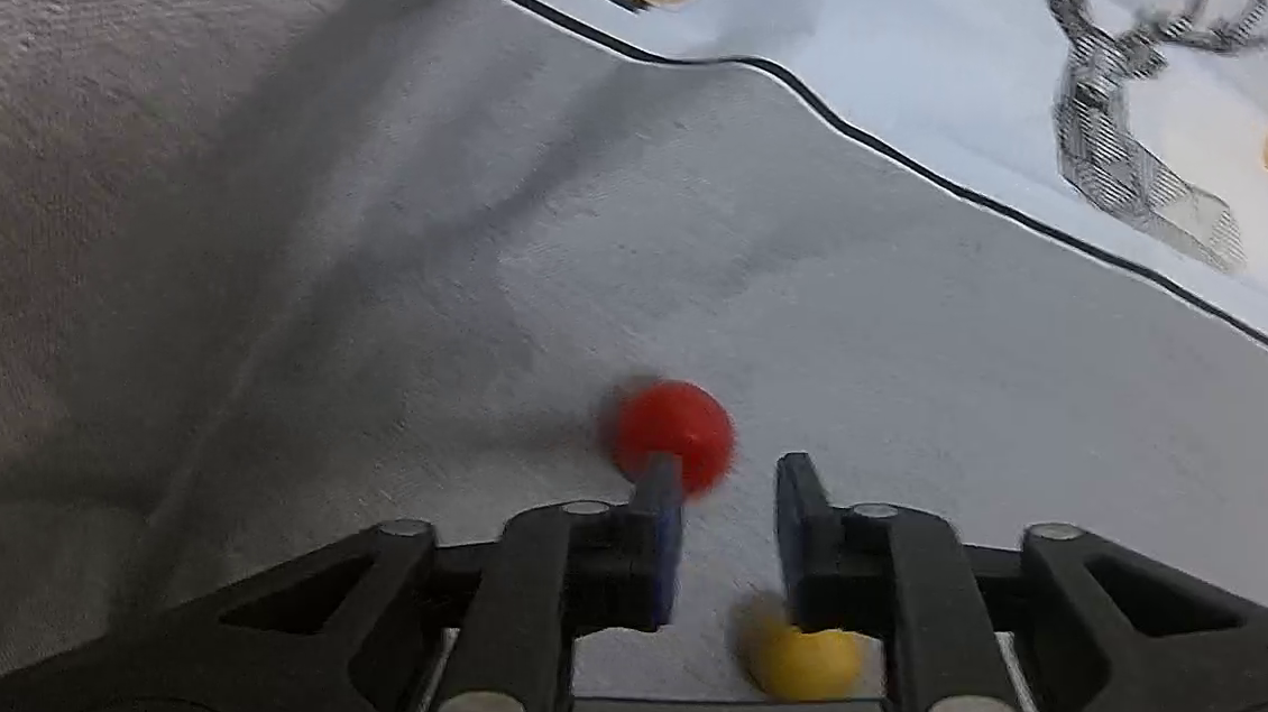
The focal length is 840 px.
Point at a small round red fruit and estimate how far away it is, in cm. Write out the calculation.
Position in the image: (676, 418)
Edges: (618, 417), (733, 453)
Apparent span = sqrt((733 - 618)^2 + (453 - 417)^2) = 121 px
Physical span ≈ 3.0 cm
Distance from the camera = focal length * physical span / apparent span = 840 * 3.0 / 121 = 20.8 cm
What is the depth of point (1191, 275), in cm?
35.1
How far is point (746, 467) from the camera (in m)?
0.234
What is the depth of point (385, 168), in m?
0.241
